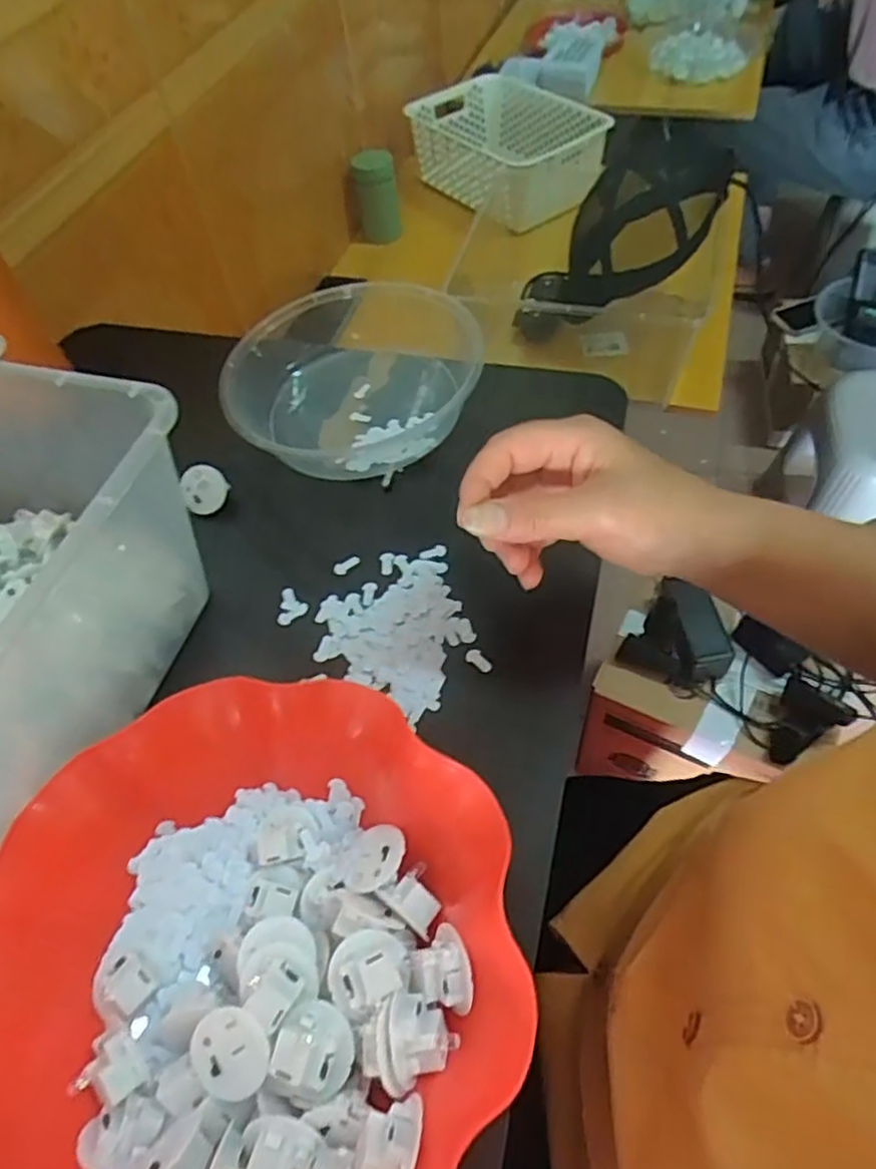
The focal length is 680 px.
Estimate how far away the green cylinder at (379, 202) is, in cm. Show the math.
Edges: (368, 148), (382, 244)
Actual size: about 15.6 cm
Apparent size = sqrt((382 - 368)^2 + (244 - 148)^2) = 97 px
Depth = focal length * actual size / apparent size = 680 * 15.6 / 97 = 109.4 cm
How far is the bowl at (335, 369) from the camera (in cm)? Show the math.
Edges: (219, 379), (479, 379)
Actual size: about 19.3 cm
Apparent size = 479 - 219 = 260 px
Depth = focal length * actual size / apparent size = 680 * 19.3 / 260 = 50.5 cm
